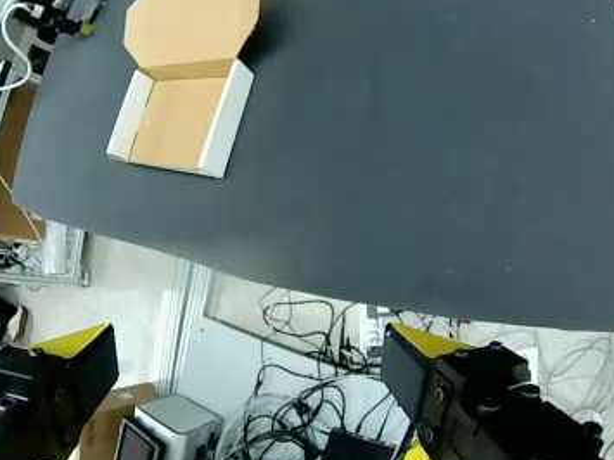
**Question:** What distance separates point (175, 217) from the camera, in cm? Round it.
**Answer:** 45 cm.

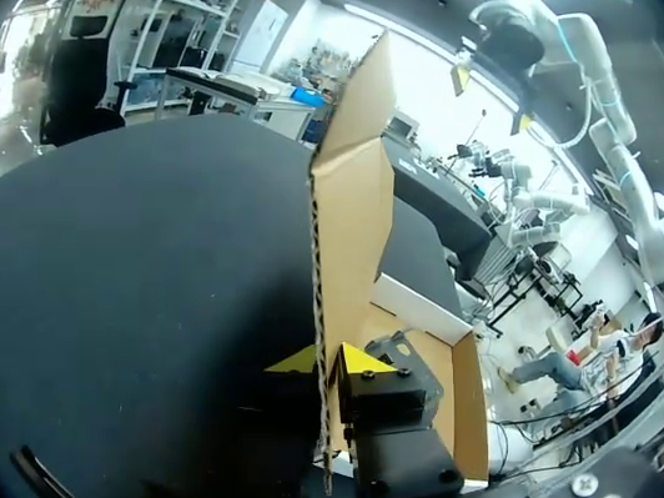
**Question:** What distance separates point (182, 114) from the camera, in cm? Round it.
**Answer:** 252 cm.

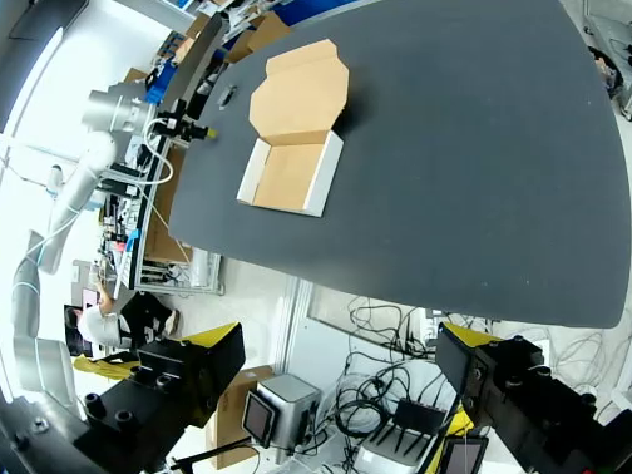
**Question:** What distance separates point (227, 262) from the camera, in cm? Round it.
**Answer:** 184 cm.

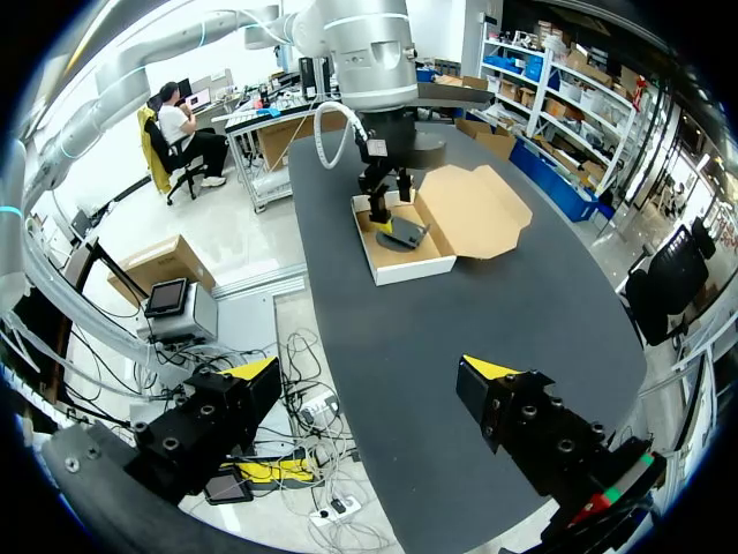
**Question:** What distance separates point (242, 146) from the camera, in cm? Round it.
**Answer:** 201 cm.

